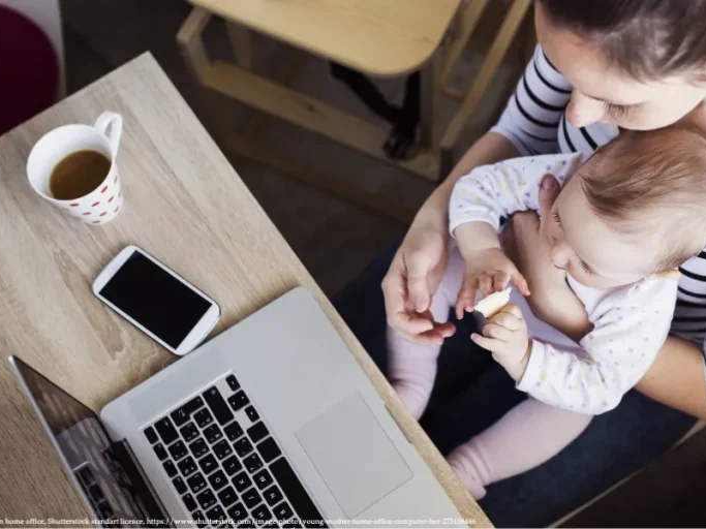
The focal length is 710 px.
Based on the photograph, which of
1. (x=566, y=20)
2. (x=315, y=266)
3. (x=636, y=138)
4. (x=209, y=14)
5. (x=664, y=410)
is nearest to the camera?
(x=566, y=20)

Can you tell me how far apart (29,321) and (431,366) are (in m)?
0.51

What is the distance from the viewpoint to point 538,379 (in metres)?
0.82

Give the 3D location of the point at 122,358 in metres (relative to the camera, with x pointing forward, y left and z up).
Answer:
(0.82, 0.26, -0.10)

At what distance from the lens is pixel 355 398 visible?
0.78 meters

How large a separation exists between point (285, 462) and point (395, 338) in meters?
0.28

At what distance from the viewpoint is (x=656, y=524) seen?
55.1 inches

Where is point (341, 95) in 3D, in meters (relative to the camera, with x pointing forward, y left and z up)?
(1.85, 0.03, 0.44)

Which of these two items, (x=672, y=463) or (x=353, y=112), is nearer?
(x=672, y=463)

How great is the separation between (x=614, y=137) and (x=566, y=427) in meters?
0.39

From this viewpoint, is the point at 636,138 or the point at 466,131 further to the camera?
the point at 466,131

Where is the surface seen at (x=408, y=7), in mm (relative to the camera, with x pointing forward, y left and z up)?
(1154, -92, 421)

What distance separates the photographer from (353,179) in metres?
1.78

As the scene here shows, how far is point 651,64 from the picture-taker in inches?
23.3

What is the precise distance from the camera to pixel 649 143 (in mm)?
711

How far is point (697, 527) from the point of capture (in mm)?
1399

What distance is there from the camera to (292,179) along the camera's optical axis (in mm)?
1789

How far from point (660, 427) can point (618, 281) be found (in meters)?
0.31

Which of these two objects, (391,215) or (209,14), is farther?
(391,215)

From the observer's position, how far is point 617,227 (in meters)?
0.72

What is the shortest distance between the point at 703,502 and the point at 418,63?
1.06m

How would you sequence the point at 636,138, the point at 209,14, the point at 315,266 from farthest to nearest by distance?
the point at 315,266 > the point at 209,14 > the point at 636,138

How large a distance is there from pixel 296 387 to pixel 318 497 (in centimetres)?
12
